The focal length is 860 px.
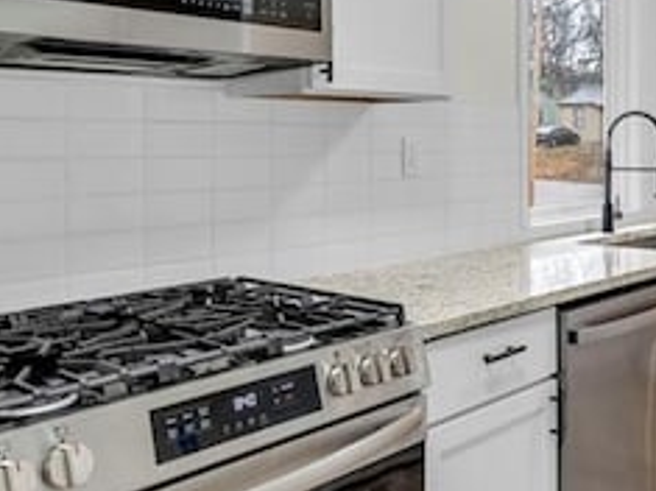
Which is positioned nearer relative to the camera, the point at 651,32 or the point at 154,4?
the point at 154,4

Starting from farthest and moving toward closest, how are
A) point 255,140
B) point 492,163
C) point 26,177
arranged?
point 492,163, point 255,140, point 26,177

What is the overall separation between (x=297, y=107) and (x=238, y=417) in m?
1.07

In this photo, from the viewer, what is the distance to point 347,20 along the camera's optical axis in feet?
6.38

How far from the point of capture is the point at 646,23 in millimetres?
3451

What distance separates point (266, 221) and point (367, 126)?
1.34 ft

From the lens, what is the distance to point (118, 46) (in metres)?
1.55

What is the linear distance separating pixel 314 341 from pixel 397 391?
0.66ft

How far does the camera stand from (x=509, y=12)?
2.81 metres

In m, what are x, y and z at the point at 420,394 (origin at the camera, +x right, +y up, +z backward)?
(0.18, -0.28, -1.67)

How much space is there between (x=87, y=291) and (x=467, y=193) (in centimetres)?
122

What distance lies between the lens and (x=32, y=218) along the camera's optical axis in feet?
6.20

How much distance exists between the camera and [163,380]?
134 cm

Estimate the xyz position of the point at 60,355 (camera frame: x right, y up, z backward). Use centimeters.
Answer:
(-39, -16, -150)

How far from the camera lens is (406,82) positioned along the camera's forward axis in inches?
81.8

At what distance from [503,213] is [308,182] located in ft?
2.77

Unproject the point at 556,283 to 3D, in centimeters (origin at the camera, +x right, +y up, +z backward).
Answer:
(56, -9, -208)

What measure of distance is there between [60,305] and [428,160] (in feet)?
3.69

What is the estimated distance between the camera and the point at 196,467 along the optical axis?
135cm

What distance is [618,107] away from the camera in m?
3.44

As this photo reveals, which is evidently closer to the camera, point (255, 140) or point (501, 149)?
point (255, 140)

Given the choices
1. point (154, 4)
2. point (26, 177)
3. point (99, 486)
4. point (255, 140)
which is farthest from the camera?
point (255, 140)

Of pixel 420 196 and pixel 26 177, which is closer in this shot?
pixel 26 177
